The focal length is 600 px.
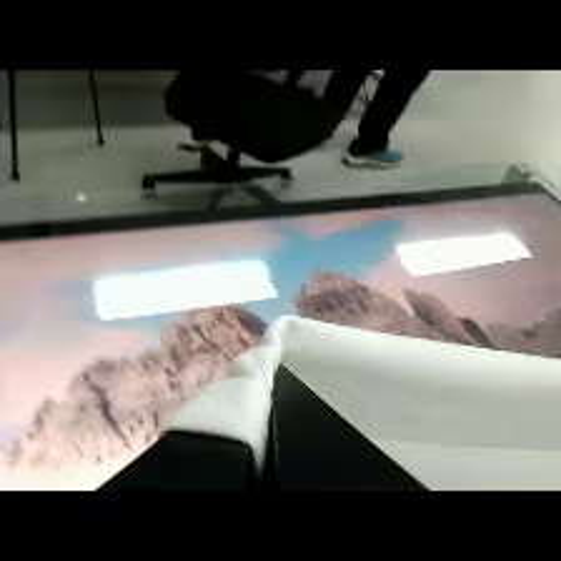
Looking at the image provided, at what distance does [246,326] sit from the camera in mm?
934

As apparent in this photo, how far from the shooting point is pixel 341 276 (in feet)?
3.49

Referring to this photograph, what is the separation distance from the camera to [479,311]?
41.24 inches

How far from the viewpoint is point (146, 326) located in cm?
90.3

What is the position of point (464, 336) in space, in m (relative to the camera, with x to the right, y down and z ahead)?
(0.335, 0.077, 0.992)

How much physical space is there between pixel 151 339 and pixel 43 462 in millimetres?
237

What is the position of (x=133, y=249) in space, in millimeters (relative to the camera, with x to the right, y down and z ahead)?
(-220, -71, 1038)

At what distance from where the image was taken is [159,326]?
90.6 centimetres

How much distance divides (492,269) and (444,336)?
247 millimetres

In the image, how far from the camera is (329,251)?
3.660ft

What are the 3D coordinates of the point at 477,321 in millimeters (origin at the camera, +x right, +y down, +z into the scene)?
(368, 54, 1027)

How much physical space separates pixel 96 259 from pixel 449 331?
59.9 cm

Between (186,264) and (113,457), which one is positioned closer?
(113,457)

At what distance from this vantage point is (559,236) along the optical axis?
1.28 m

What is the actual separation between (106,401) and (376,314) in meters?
0.46

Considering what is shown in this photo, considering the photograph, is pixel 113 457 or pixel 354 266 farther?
pixel 354 266

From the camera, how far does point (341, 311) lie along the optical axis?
99.4 centimetres

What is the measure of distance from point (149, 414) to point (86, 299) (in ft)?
0.80

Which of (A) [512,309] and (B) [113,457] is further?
(A) [512,309]

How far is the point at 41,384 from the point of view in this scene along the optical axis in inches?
31.39

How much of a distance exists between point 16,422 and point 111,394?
12.0 centimetres
